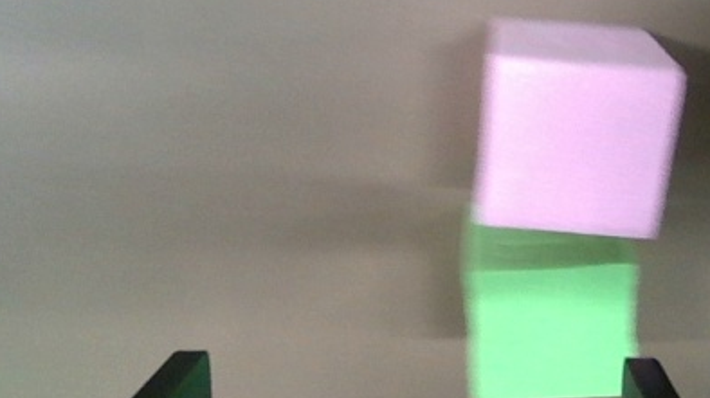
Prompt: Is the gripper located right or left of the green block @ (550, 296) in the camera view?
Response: Left

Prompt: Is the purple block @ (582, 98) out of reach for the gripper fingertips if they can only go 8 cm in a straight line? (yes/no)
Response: Yes

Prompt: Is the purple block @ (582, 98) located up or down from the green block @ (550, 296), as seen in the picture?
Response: Up

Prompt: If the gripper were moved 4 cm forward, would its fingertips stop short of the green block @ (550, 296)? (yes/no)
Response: Yes

